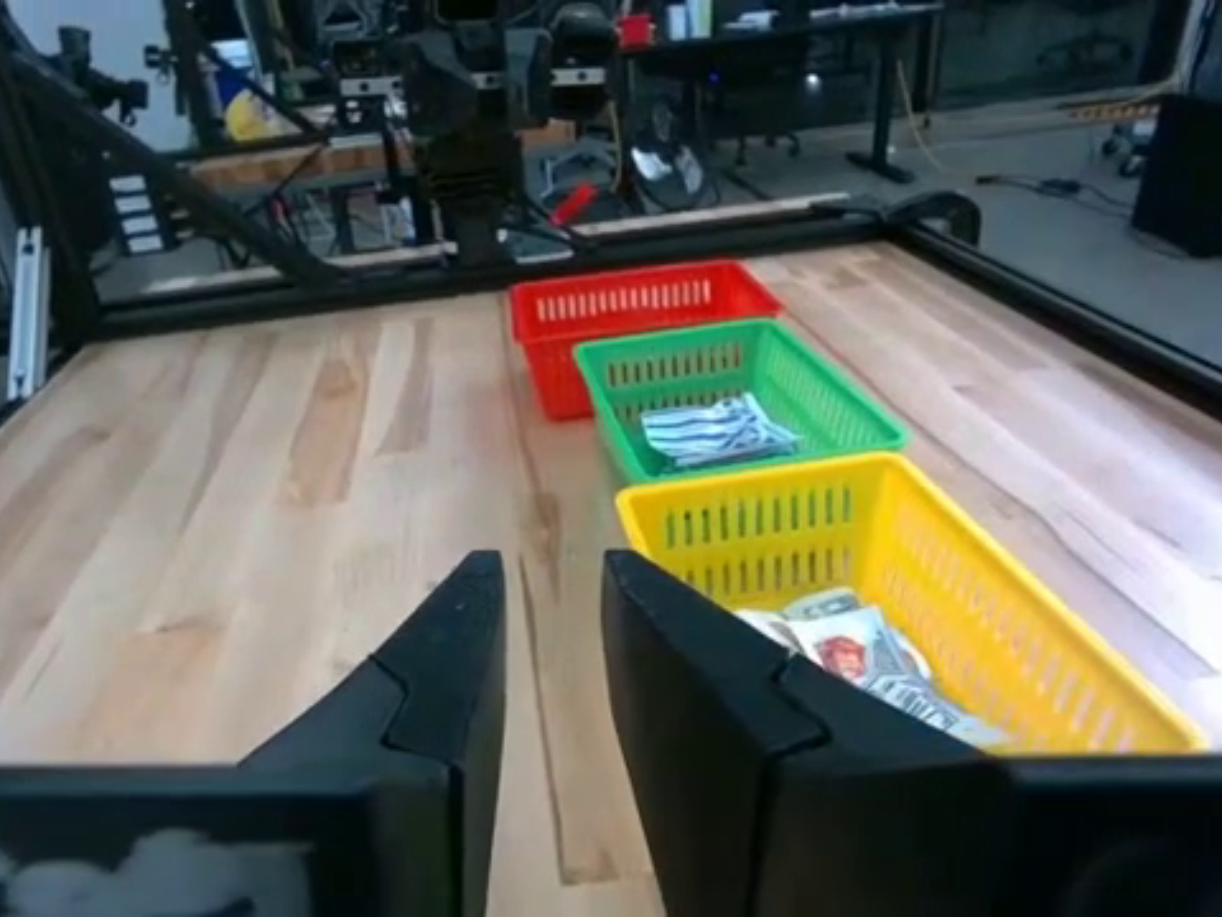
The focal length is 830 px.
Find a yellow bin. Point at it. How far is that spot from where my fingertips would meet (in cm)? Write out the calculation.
Where the fingertips would meet: at (575, 600), depth ≈ 10.9 cm
Yellow bin: at (793, 531), depth ≈ 32.7 cm
Ahead = object depth − fingertip depth = 32.7 − 10.9 = 21.8 cm
Right of the fingertips ≈ 10.7 cm
Down from the fingertips ≈ 1.0 cm
Distance = √(ahead² + right² + down²) = √(21.8² + 10.7² + 1.0²) = 24.3 cm
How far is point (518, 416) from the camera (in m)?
0.514
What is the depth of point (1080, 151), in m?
3.826
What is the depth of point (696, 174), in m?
3.262
